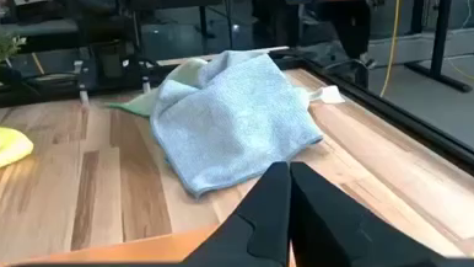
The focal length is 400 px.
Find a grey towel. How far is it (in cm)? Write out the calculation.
Pixel: (231, 121)
Edges: (164, 150), (294, 88)
Size in the image = sqrt((294 - 164)^2 + (150 - 88)^2) = 144 px
Actual size: about 18.3 cm
Distance = focal length * actual size / size in the image = 400 * 18.3 / 144 = 50.8 cm
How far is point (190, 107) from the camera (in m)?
0.481
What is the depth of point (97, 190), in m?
0.441
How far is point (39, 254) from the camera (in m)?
0.348
